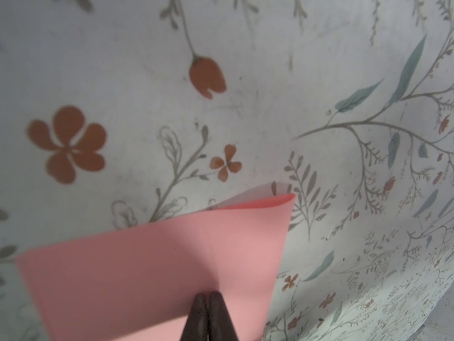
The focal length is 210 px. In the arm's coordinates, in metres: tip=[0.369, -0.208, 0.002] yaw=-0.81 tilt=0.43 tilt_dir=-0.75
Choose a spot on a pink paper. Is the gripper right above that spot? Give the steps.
Pink paper: pixel (114, 286)
Going straight down, the gripper lands at: (205, 298)
Error right in the image ≈ -0.035 m
Error up in the image ≈ 0.026 m
Image right, in the arm's axes = (cos(yaw), sin(yaw)) = (cos(-0.81), sin(-0.81)) = (0.689, -0.724)
Image up, in the arm's axes = (-sin(yaw), cos(yaw)) = (0.724, 0.689)
Move = error right * image right + error up * image up = -0.035 * (0.689, -0.724) + 0.026 * (0.724, 0.689) = (-0.005, 0.043) m
New position = tip + move = (0.369, -0.208) + (-0.005, 0.043) = (0.364, -0.165) m
Length of the move = sqrt((-0.005)^2 + 0.043^2) = 0.043 m
Lined up (within 0.02 m)? 0.043 >= 0.02, so no
